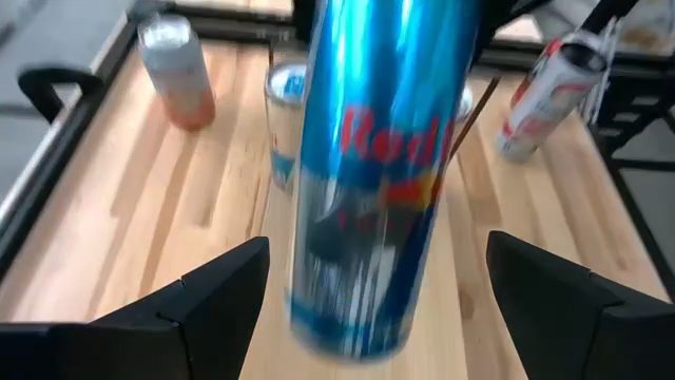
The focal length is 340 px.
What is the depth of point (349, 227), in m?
0.104
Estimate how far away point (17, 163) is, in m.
1.374
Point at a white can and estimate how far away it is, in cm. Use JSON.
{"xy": [571, 67], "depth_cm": 36.8}
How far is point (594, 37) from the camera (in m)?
0.539
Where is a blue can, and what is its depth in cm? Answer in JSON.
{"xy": [392, 45], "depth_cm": 8.9}
